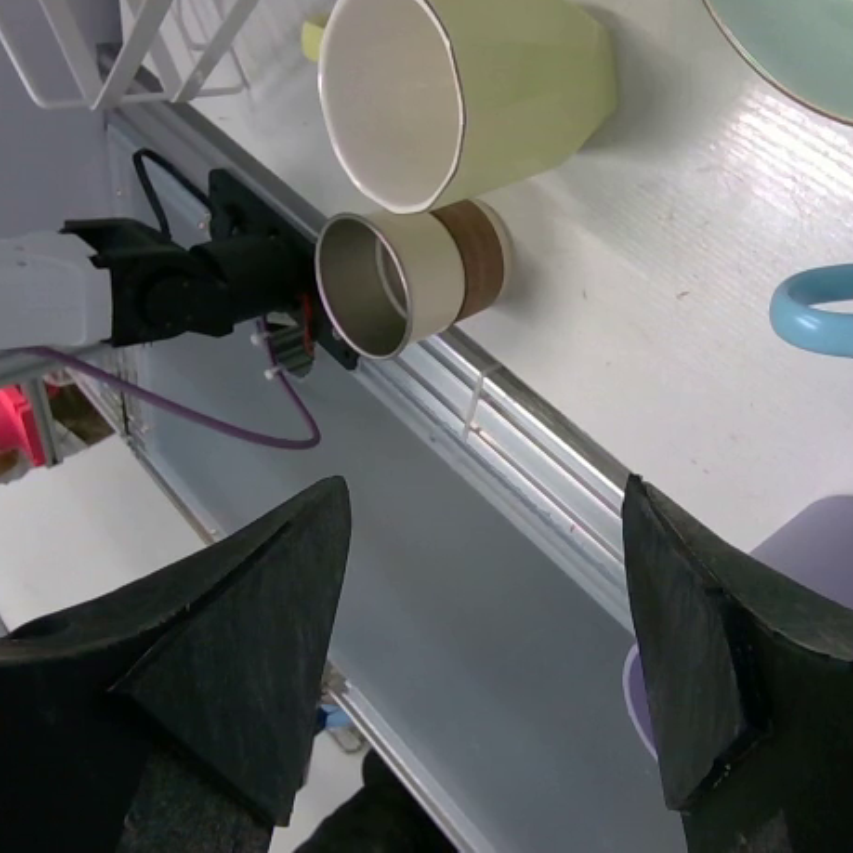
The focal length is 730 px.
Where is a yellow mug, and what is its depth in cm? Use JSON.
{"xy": [467, 82], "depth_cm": 24.6}
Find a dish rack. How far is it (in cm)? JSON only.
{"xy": [149, 8], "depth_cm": 36.9}
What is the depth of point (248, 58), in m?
0.511
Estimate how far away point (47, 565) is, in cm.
237.5
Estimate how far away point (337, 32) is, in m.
0.278
